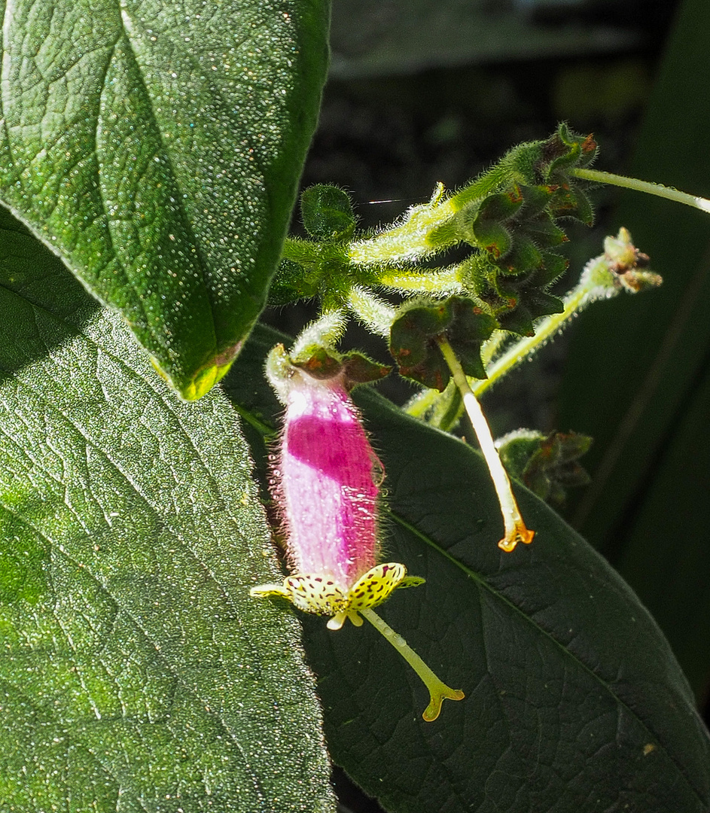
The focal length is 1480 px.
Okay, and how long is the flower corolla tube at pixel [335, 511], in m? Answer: 0.041m
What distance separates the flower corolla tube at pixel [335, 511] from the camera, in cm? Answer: 14.8cm
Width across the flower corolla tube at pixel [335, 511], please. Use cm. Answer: 1.0cm
